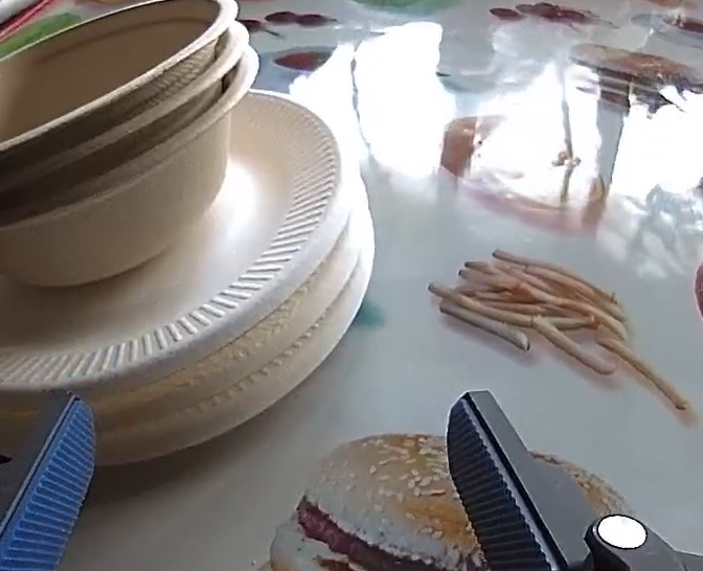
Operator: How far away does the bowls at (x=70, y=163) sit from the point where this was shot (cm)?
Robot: About 14 cm.
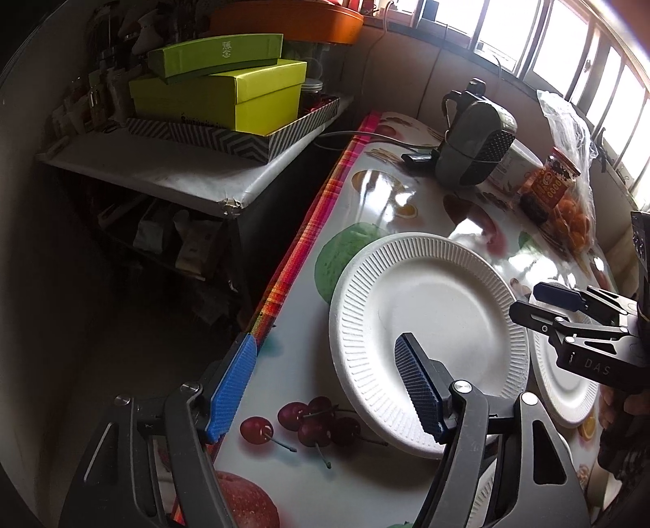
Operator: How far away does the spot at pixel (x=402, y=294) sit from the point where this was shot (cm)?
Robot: About 18 cm.
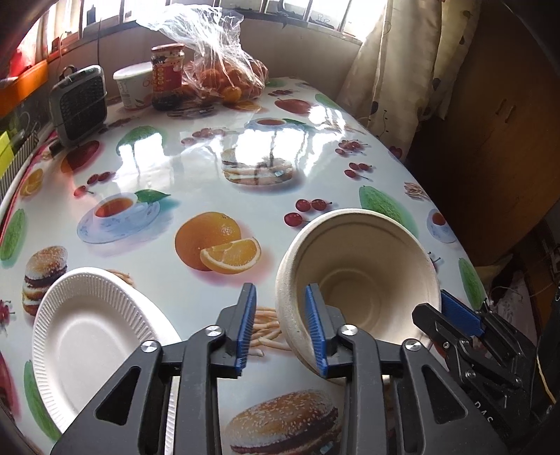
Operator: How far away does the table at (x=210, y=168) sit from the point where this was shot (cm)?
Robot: About 25 cm.
